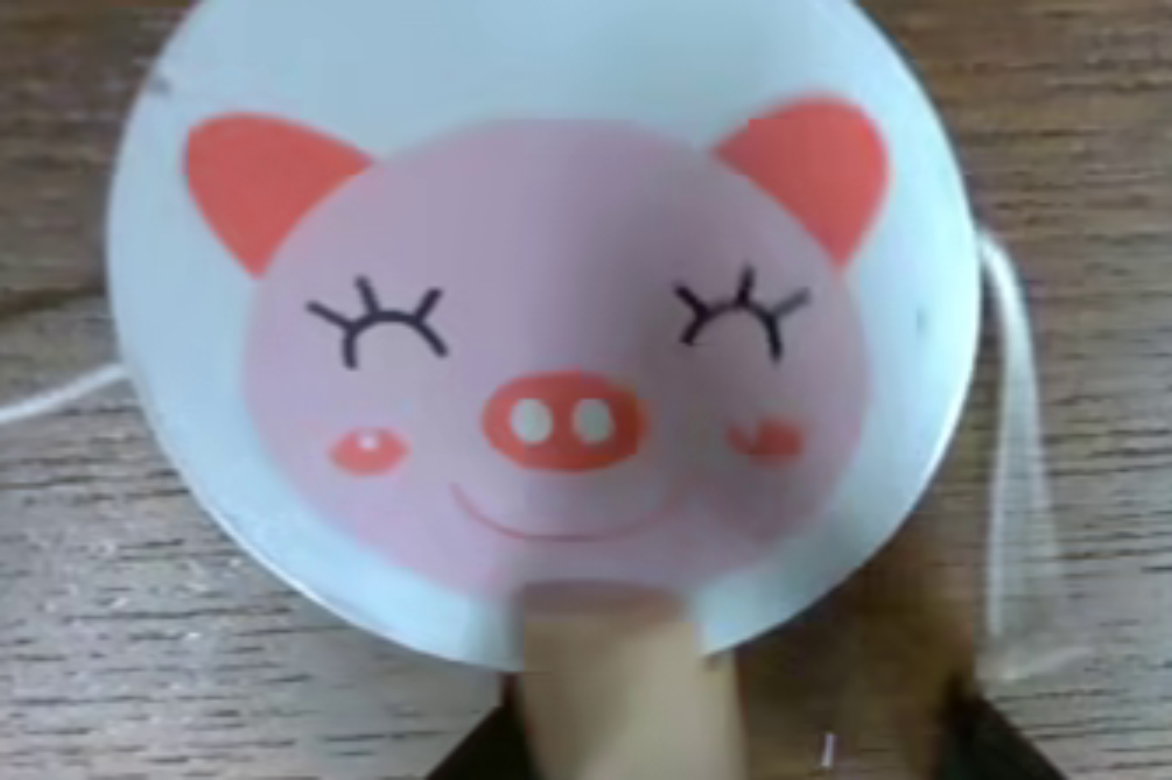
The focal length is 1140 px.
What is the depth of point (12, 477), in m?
0.092
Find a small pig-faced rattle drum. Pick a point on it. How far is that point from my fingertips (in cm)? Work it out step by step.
Where the fingertips would meet: pixel (742, 761), depth ≈ 9.5 cm
Small pig-faced rattle drum: pixel (551, 302), depth ≈ 7.1 cm
Forward = object depth - fingertip depth = 7.1 - 9.5 = -2.4 cm
Right of the fingertips ≈ -1.2 cm
Down from the fingertips ≈ -3.7 cm
Total distance = √(forward² + right² + down²) = √((-2.4)² + (-1.2)² + (-3.7)²) = 4.6 cm
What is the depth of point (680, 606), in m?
0.077
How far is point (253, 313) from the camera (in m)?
0.071
